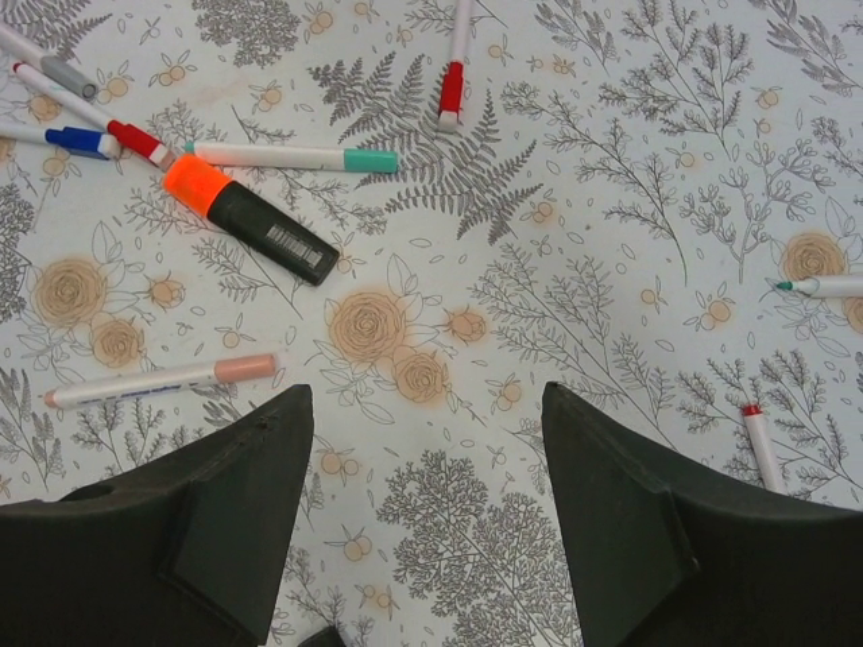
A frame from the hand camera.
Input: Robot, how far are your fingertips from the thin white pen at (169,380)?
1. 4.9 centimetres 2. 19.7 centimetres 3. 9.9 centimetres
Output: 2. 19.7 centimetres
